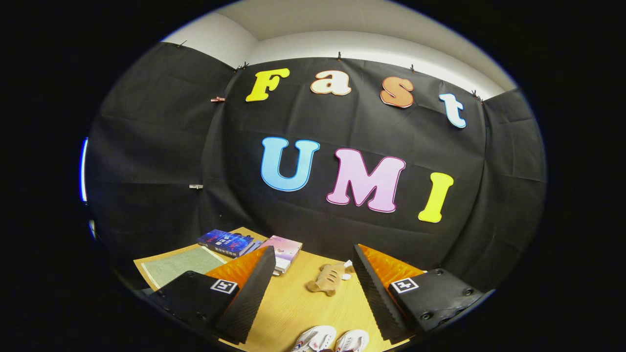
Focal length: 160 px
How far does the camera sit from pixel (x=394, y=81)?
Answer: 26.0 in.
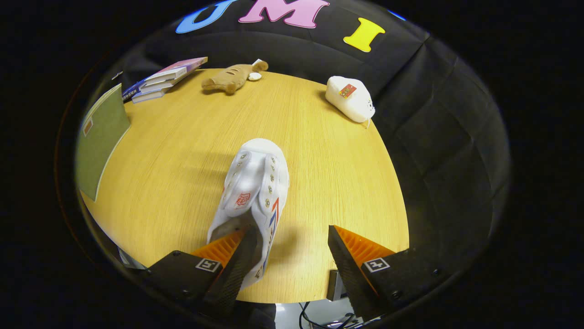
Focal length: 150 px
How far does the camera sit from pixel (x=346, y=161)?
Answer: 12.6 in.
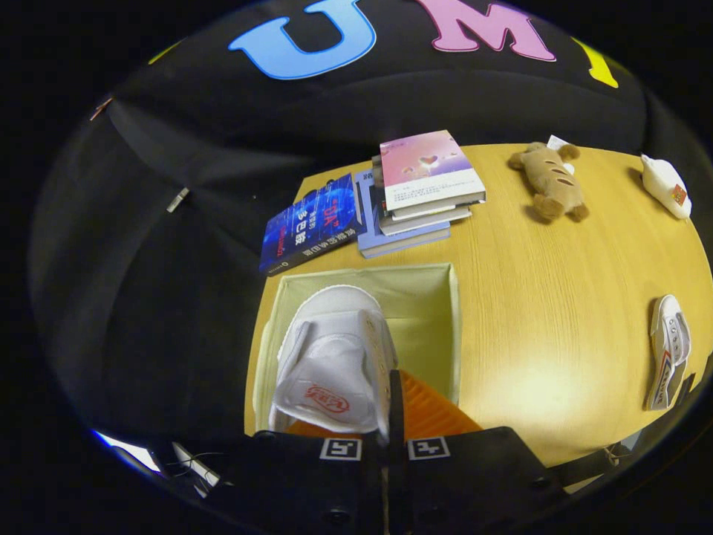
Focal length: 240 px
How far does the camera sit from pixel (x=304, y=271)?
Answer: 20.3 in.
